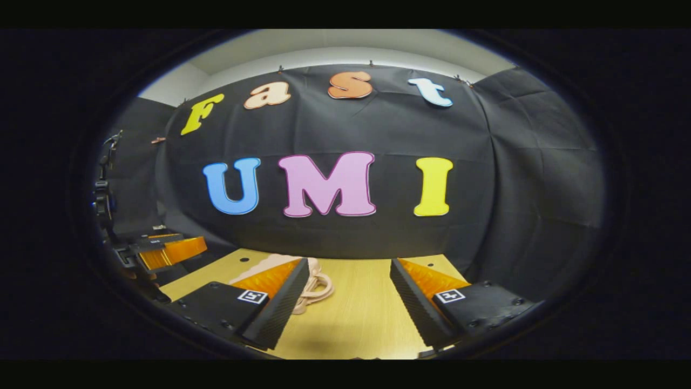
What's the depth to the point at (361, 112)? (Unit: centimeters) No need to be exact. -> 51 cm.
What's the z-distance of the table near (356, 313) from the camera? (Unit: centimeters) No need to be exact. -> 40 cm.
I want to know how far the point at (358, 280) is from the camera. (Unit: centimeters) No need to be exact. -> 57 cm.
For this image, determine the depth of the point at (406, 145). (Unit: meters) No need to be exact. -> 0.54 m.
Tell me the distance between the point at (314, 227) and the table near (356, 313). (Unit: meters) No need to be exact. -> 0.41 m.
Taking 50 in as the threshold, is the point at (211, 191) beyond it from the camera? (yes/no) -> No.
